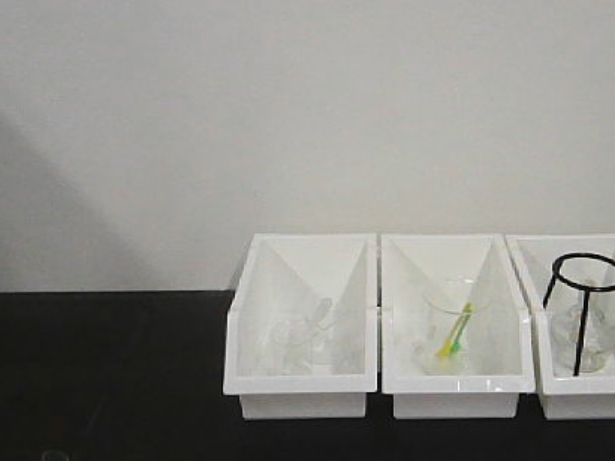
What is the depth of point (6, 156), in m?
0.936
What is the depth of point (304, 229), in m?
0.983
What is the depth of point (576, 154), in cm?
94.7
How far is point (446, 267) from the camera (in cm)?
93.2
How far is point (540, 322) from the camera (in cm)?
76.2
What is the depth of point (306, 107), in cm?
91.8
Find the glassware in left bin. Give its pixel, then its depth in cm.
(308, 346), 88.0 cm
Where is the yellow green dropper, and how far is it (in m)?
(451, 347), 0.860 m
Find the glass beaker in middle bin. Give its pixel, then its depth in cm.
(452, 315), 94.3 cm
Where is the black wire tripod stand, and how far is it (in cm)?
(557, 279), 92.7 cm
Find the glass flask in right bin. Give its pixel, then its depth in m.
(603, 356), 0.869 m
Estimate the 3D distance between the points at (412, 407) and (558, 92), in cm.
42.8
